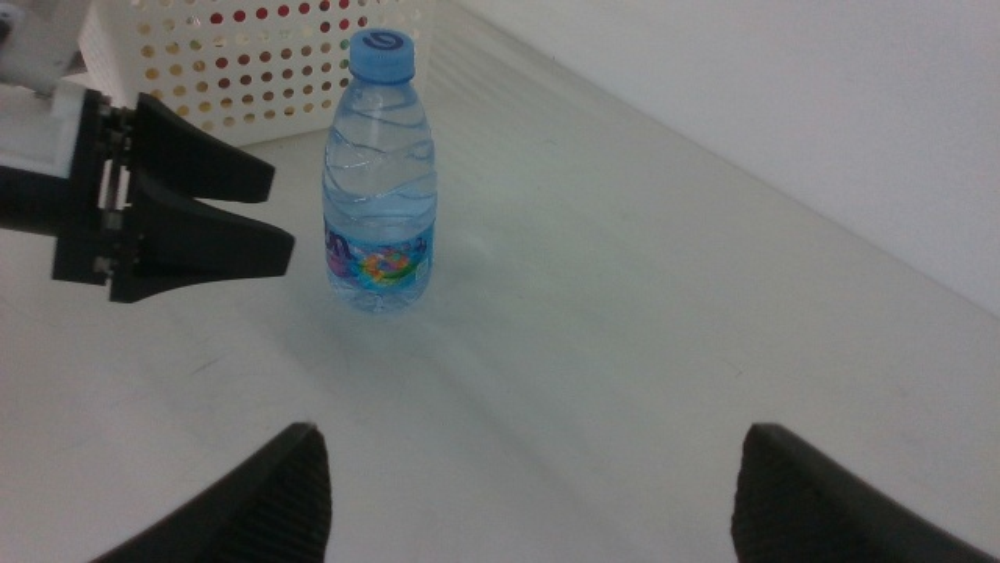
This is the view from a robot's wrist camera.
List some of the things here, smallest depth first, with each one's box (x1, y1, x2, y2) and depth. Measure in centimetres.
- clear plastic water bottle: [322, 28, 438, 313]; 36.7 cm
- white perforated plastic basket: [81, 0, 434, 145]; 50.3 cm

